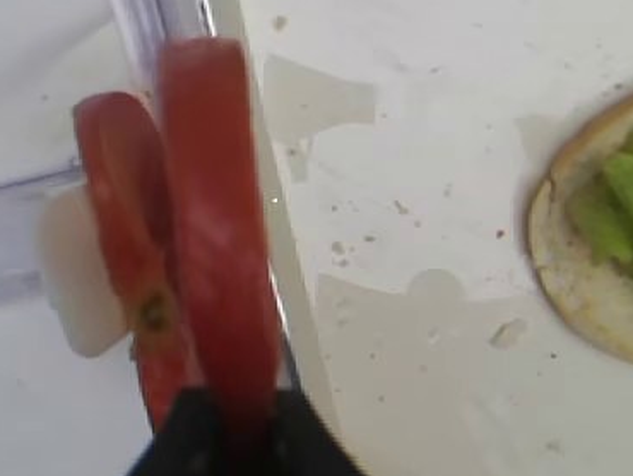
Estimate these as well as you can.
Looking at the spot at <108, 194> and the tomato slice at <214, 245>, the camera sits closer to the tomato slice at <214, 245>.
Looking at the spot at <627, 175> and the spot at <455, 334>, the camera sits closer to the spot at <627, 175>.
A straight line from the spot at <627, 175> to the tomato slice at <214, 245> would be 14.5 centimetres long.
Between the spot at <55, 187> and the spot at <455, 334>, the distance is 12.8 centimetres.
The photo places the spot at <585, 242> at a depth of 24.4 centimetres.
distance from the spot at <81, 363> to the spot at <315, 273> is roughly 7.8 centimetres
In camera coordinates, the spot at <55, 187> has a depth of 23.5 centimetres.
From the viewpoint of this photo, the spot at <315, 273> is 25.0 centimetres away.
